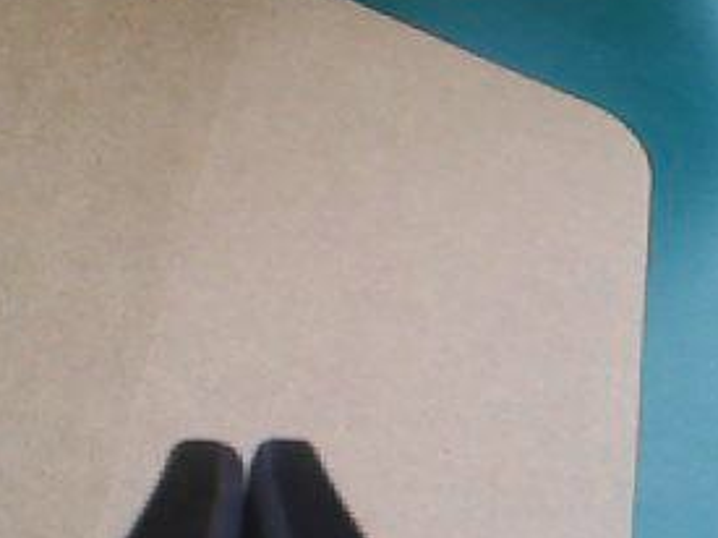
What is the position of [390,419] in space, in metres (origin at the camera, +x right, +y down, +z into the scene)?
(0.006, 0.030, 0.263)

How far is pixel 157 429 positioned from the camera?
0.26m

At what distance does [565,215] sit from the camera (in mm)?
292

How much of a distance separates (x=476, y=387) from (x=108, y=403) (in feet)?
0.25

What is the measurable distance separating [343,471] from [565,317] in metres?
0.06

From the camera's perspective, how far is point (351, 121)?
0.980 ft

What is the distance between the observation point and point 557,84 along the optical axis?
1.024ft

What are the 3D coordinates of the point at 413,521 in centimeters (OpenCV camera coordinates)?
(1.0, 4.8, 25.4)

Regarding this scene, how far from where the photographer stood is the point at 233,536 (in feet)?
0.33

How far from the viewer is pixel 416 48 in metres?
0.31

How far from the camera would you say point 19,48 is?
0.30 meters

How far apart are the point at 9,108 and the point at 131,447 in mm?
89

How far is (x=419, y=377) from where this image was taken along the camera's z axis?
0.27 metres

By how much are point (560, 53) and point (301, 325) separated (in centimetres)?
9.9

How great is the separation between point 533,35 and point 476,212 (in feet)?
0.18

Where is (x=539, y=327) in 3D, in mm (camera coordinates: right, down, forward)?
(37, 12, 278)

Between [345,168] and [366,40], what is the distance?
37 millimetres

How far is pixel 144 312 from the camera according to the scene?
10.58 inches
